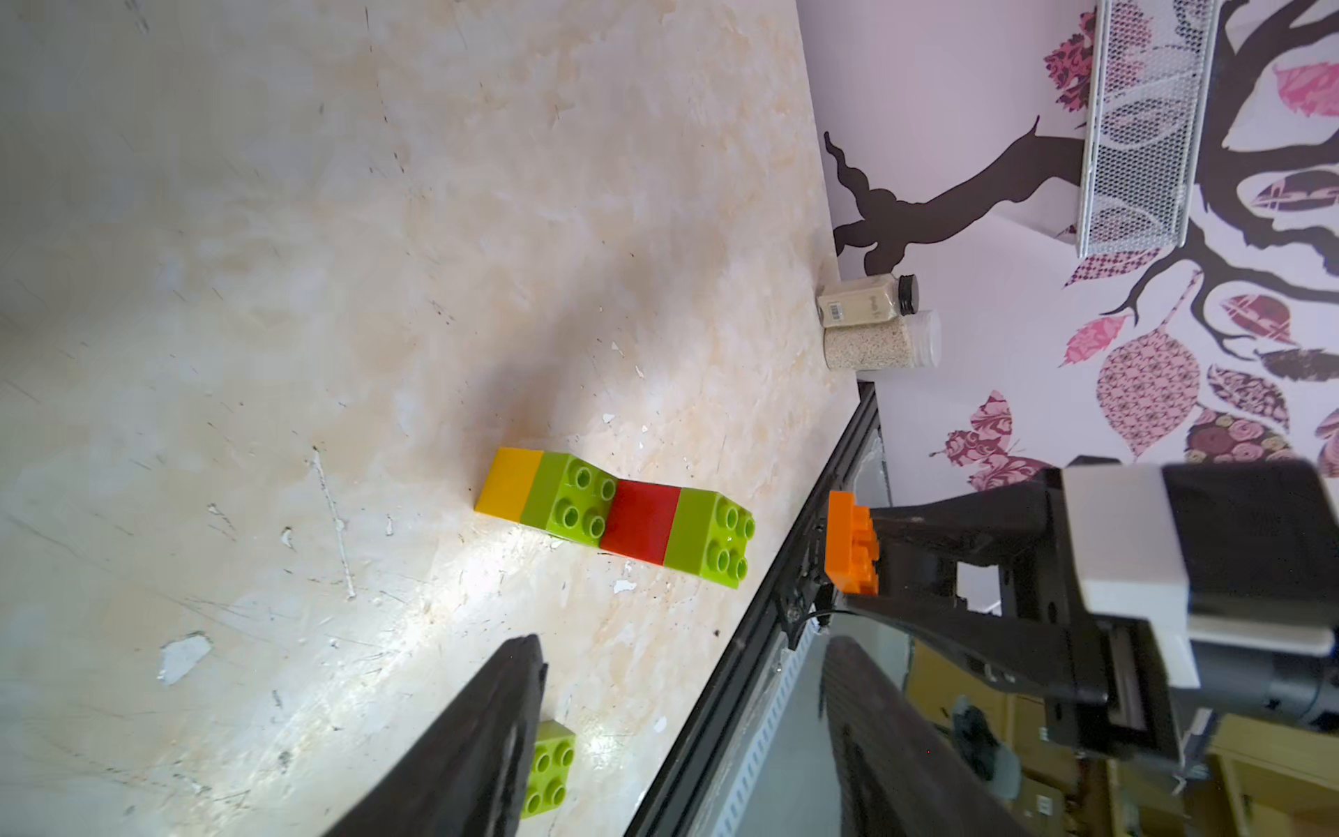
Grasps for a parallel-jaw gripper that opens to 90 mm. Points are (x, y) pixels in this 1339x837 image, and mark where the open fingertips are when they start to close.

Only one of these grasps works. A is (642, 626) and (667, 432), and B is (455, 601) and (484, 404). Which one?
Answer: A

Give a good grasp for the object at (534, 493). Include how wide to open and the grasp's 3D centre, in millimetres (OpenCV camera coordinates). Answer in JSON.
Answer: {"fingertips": [[635, 591], [669, 458]], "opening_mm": 54, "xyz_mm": [-9, 48, 201]}

